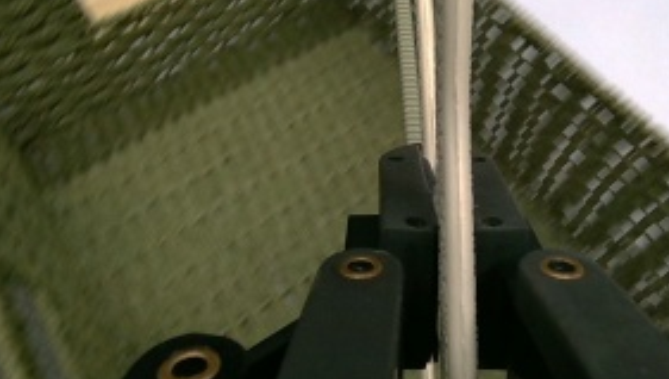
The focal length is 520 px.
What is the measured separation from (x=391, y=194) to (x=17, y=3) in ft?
0.937

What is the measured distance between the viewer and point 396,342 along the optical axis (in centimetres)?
6.3

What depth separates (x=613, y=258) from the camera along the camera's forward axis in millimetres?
272

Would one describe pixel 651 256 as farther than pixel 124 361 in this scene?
No

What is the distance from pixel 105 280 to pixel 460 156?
29.4 centimetres

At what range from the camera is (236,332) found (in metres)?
0.299

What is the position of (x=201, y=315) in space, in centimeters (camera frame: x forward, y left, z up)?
(30.6, 7.5, -7.2)

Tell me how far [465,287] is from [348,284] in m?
0.018

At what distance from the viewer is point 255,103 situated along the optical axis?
1.221 ft

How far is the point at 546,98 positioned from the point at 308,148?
0.159 metres

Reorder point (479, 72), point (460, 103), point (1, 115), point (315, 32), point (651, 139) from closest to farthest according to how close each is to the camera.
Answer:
point (460, 103), point (651, 139), point (479, 72), point (1, 115), point (315, 32)

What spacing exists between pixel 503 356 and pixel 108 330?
273mm

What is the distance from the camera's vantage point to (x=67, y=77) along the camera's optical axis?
0.344 metres

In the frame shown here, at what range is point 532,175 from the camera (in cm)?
30.1

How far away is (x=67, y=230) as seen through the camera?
339 mm

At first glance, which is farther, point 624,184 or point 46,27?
point 46,27

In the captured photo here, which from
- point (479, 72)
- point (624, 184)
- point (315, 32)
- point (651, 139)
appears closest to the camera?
point (651, 139)

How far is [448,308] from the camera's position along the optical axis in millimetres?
76

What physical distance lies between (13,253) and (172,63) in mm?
182

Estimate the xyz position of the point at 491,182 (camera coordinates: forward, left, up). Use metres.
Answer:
(0.104, -0.033, 0.001)

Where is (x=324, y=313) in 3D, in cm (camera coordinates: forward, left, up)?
(6.9, 0.1, -1.6)

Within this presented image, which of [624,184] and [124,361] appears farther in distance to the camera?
[124,361]

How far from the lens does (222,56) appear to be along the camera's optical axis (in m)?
0.393
